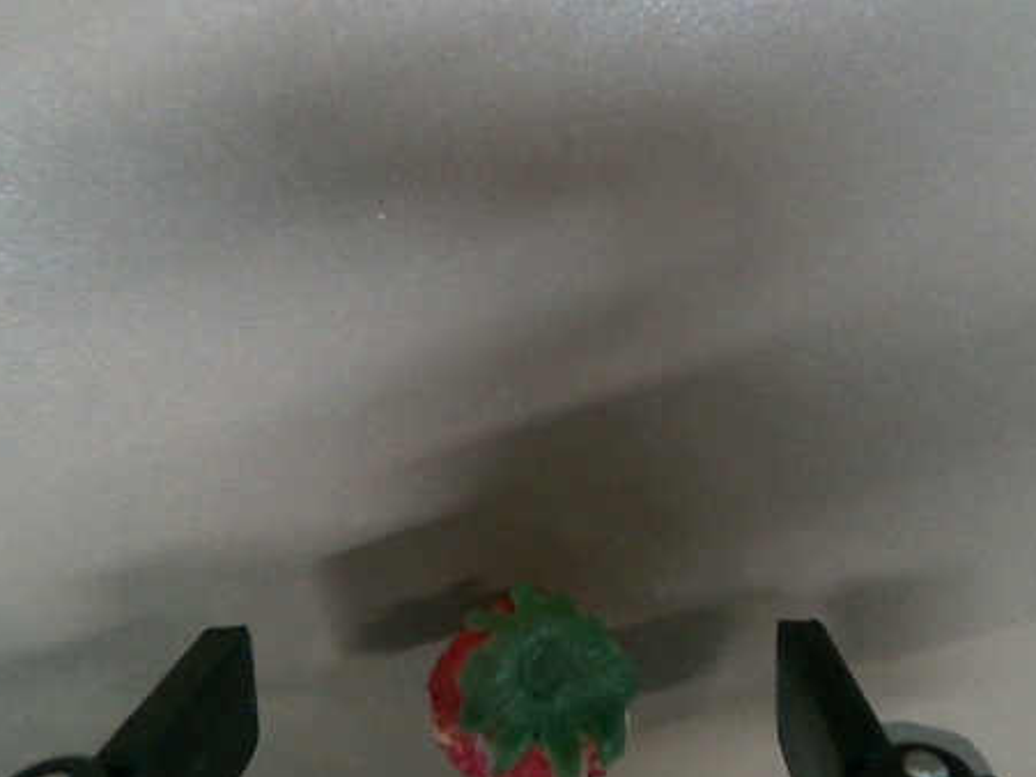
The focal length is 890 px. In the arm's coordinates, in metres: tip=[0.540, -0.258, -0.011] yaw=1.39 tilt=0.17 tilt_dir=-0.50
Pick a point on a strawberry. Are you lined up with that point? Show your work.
Strawberry: at (531, 688)
Going straight down, the gripper lands at: (516, 637)
Offset right in the picture: about 0.006 m
Offset up in the picture: about 0.007 m, after correcting for the viewing angle (in raw pixels, the point is below the landing spot)
Picture right, in the arm's axes = (cos(yaw), sin(yaw)) = (cos(1.39), sin(1.39)) = (0.180, 0.984)
Picture up, in the arm's axes = (-sin(yaw), cos(yaw)) = (-0.984, 0.180)
Move = offset right * picture right + offset up * picture up = 0.006 * (0.180, 0.984) + 0.007 * (-0.984, 0.180) = (-0.006, 0.007) m
New position = tip + move = (0.540, -0.258) + (-0.006, 0.007) = (0.534, -0.251) m
Distance to move = sqrt((-0.006)^2 + 0.007^2) = 0.009 m
Lined up (within 0.02 m)? 0.009 < 0.02, so yes
